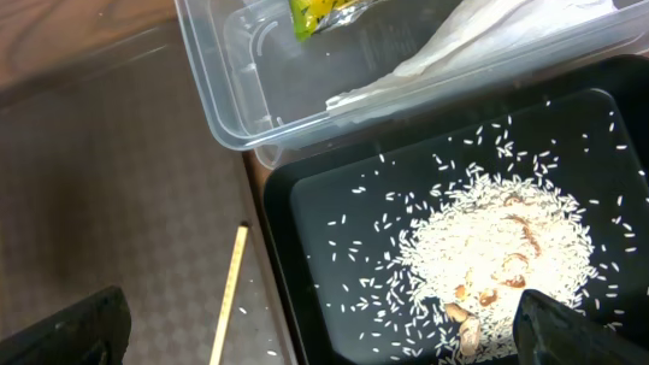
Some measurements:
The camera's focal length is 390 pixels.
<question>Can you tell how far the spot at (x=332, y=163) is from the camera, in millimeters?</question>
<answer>Approximately 305mm</answer>
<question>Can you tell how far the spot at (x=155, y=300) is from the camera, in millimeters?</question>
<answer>Approximately 327mm</answer>
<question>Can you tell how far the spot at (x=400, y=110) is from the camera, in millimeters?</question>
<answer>Approximately 278mm</answer>
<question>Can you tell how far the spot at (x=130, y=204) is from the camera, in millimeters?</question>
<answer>Approximately 336mm</answer>
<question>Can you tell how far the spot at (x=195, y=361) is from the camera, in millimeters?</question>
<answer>Approximately 319mm</answer>
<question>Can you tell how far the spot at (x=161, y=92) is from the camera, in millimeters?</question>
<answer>Approximately 337mm</answer>
